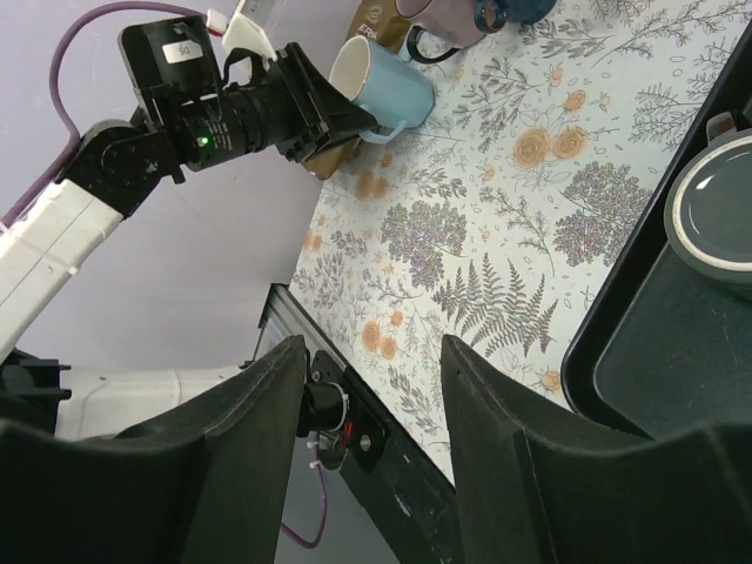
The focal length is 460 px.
Q1. In the camera view, which horizontal direction from the gripper is the black tray seen at x=656, y=364 in?
A1. right

Q2. From the viewpoint of the camera, is the light blue mug to the right or left of the black tray seen at x=656, y=364?
A2. left

Q3. If a person carried the light blue mug to the black tray seen at x=656, y=364, would they be moving it farther from the camera or closer to the camera?
A3. closer

Q4. In the frame, which way do you look from the light blue mug to find the black tray seen at x=656, y=364: down or up?
A4. down

